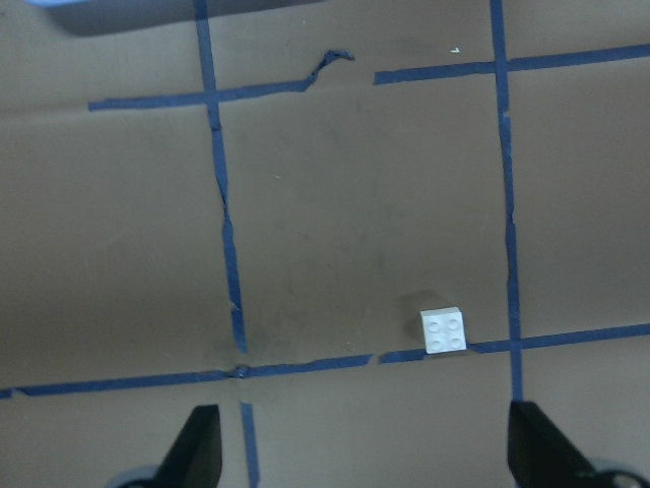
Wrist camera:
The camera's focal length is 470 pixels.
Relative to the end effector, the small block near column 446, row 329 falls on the right.
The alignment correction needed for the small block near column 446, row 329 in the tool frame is 0.08 metres right and 0.03 metres down.
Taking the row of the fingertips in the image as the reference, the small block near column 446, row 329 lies above it.
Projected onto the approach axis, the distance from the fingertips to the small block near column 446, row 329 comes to 0.22 metres.
